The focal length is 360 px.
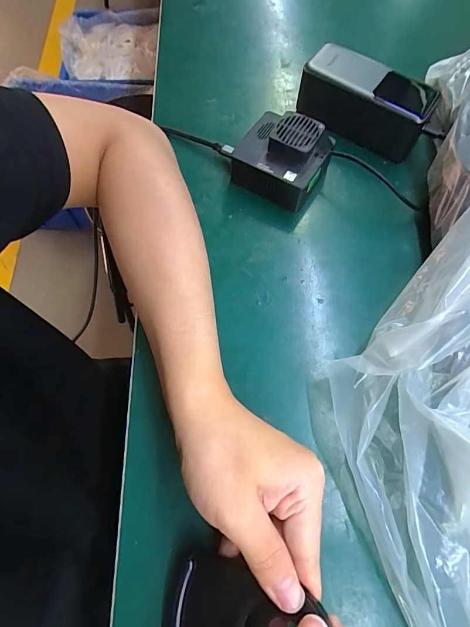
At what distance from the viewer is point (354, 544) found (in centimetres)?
23.7

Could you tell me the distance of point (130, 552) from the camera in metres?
0.23

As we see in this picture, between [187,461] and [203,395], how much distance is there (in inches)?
1.45

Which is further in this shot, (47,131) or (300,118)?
(300,118)

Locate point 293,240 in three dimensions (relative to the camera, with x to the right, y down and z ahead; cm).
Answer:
(5.5, -6.8, 33.4)

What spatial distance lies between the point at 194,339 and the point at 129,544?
0.475 feet

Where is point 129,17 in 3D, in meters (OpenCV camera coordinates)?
(-0.423, -1.188, 1.445)

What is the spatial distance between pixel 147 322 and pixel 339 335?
156mm

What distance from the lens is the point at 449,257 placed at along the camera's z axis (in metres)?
0.27

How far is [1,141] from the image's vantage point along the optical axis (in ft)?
0.71

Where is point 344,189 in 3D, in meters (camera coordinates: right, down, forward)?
(0.114, -0.129, 0.372)

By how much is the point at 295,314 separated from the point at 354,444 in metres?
0.11

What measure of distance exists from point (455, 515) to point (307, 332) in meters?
0.15

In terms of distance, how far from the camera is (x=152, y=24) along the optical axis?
1335mm

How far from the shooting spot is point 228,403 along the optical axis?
21.2cm

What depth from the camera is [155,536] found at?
0.23 meters

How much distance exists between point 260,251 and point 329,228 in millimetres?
75

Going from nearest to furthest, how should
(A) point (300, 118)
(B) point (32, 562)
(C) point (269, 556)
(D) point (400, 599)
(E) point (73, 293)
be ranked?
(C) point (269, 556), (D) point (400, 599), (B) point (32, 562), (A) point (300, 118), (E) point (73, 293)

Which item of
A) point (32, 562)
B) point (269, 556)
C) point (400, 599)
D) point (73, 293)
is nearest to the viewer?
point (269, 556)

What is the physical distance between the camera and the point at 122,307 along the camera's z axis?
1067mm

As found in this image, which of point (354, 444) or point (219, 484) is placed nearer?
point (219, 484)

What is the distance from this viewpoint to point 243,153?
0.34 meters

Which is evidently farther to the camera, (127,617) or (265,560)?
(127,617)
